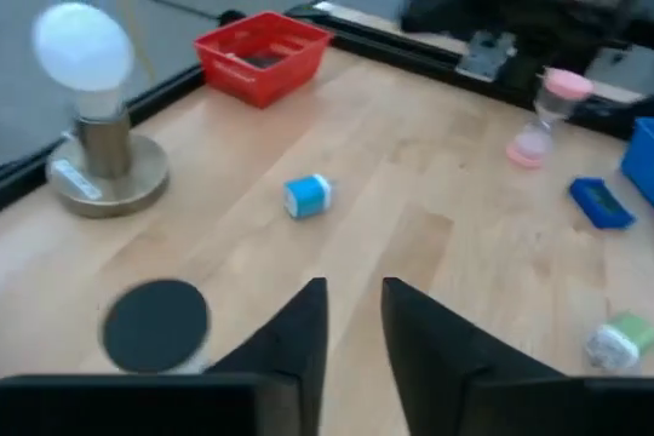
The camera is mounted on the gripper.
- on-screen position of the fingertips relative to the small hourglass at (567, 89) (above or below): Below.
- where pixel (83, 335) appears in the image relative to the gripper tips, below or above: Below.
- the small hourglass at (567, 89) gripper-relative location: 240 millimeters right; 48 millimeters up; 314 millimeters forward.
